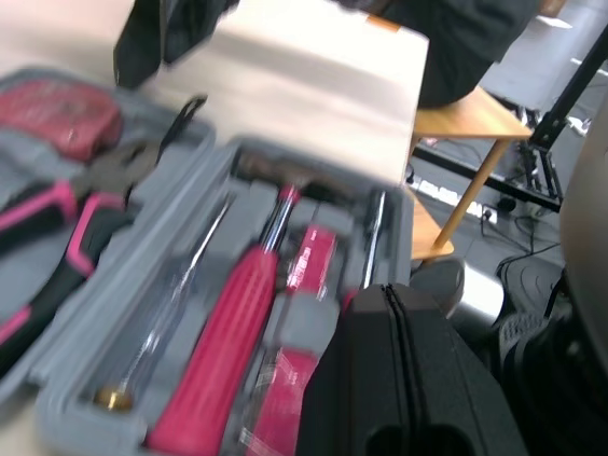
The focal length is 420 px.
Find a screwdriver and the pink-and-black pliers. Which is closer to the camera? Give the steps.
Screwdriver: at (115, 396), depth ≈ 14.3 cm
Pink-and-black pliers: at (94, 198), depth ≈ 19.1 cm
Depths: 14.3 < 19.1
Answer: screwdriver
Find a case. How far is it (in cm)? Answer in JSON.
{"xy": [90, 344], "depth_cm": 14.9}
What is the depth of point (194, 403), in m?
0.146
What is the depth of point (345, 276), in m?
0.215
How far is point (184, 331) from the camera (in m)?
0.170
